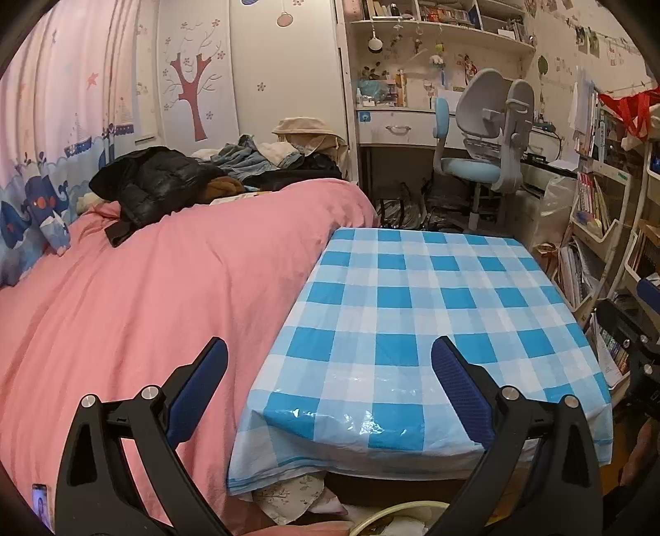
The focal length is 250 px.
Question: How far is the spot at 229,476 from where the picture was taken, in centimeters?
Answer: 19.1

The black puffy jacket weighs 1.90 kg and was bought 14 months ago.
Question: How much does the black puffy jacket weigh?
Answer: 1.90 kg

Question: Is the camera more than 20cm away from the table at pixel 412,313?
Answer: Yep

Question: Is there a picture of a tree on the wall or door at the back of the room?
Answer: Yes, there is

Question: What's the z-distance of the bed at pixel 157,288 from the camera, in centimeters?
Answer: 36.7

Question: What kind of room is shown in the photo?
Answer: A bedroom

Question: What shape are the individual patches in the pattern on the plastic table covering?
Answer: The patches are roughly square.

